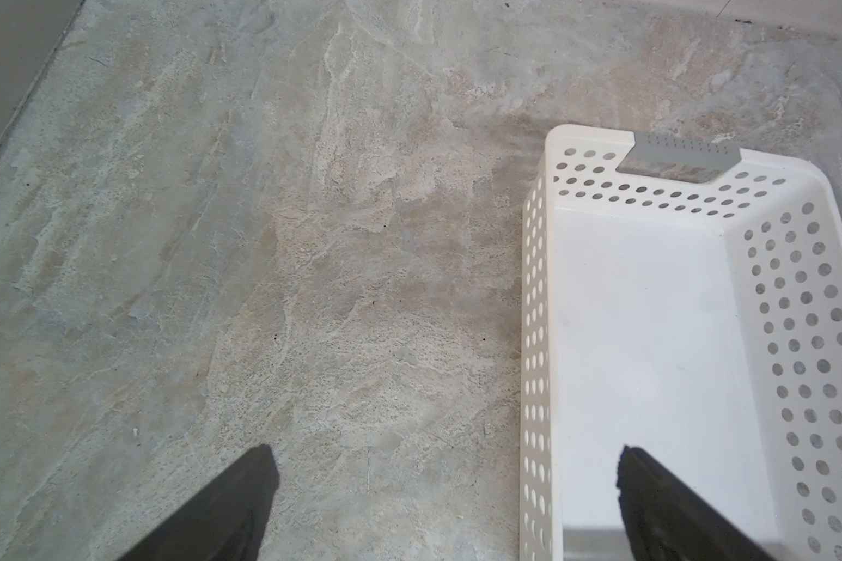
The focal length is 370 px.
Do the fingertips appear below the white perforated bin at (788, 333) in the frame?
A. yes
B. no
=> A. yes
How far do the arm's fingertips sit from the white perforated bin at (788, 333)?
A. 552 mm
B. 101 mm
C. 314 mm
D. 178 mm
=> C. 314 mm
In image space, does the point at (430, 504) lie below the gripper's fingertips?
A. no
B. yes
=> B. yes
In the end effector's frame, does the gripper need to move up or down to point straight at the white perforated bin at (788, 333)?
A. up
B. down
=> B. down
